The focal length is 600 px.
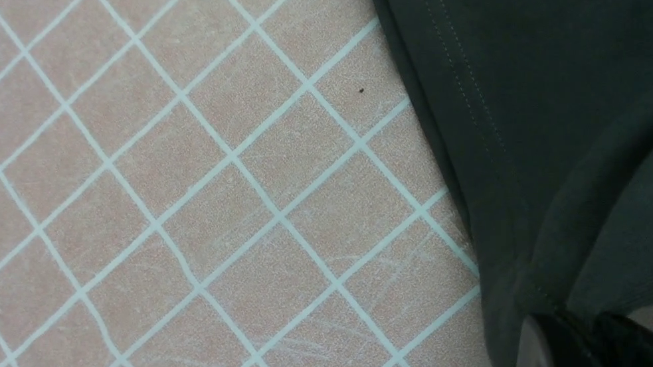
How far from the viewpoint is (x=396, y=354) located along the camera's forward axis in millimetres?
242

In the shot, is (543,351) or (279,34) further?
(279,34)

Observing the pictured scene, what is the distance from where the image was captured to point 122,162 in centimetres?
28.9

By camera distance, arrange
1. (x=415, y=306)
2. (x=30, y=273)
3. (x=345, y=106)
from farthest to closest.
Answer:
(x=30, y=273)
(x=345, y=106)
(x=415, y=306)

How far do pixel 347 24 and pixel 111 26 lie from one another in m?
0.12

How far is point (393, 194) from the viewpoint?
0.25 m

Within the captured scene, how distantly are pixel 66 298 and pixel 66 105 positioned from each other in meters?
0.09

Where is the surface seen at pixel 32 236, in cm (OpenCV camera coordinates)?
(-14.1, 2.6, 29.5)

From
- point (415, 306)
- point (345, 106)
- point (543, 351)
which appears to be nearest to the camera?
point (543, 351)

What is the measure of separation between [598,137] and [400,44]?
0.296ft

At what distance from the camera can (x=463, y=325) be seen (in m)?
0.24

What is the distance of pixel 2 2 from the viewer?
0.32 meters

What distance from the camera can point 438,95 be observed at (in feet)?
0.83

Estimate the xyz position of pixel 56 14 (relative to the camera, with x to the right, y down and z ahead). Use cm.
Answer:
(-13.5, -8.5, 31.3)

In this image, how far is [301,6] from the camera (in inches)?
11.01

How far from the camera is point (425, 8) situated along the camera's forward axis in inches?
10.28

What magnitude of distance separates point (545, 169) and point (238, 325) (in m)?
0.14

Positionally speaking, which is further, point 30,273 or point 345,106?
point 30,273

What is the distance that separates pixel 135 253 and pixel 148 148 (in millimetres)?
50

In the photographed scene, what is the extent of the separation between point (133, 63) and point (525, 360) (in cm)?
24.4

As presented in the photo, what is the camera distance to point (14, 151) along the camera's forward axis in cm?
30.6

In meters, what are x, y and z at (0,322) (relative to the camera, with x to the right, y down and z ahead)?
(-0.155, 0.067, 0.292)

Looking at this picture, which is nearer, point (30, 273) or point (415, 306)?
point (415, 306)
